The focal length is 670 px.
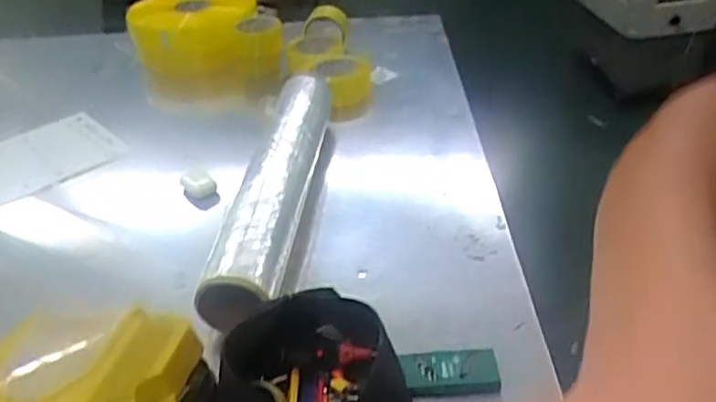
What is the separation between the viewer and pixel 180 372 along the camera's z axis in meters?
0.512

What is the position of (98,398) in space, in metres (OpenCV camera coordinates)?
(-0.172, 0.131, 0.444)

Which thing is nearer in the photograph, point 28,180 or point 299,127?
point 299,127

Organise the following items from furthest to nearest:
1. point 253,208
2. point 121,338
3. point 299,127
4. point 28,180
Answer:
point 28,180 > point 299,127 > point 253,208 > point 121,338

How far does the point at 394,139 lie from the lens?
144.8cm

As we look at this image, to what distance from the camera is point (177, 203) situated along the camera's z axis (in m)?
0.955

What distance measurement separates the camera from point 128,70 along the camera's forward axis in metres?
1.351

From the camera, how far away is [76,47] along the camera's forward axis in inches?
51.18

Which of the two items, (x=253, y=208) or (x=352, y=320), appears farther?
(x=253, y=208)

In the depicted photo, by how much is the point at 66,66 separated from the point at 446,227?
3.005 feet

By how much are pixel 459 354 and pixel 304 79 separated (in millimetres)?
523

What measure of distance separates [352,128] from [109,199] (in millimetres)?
447

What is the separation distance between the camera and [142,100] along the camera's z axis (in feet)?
4.600

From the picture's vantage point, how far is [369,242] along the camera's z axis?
0.882 metres

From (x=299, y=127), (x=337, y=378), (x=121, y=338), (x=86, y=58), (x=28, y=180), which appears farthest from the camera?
(x=86, y=58)

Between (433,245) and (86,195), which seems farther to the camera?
(86,195)

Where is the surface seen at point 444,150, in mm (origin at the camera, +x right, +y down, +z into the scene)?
(180, -106, 1402)

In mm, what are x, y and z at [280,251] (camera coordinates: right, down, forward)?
(-89, 59, 776)

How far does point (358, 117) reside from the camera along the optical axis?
128.1cm

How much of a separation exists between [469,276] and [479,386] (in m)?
0.207

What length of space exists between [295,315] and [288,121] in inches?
13.34

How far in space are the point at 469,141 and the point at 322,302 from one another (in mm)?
846

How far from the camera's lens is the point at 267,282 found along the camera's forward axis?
736 mm
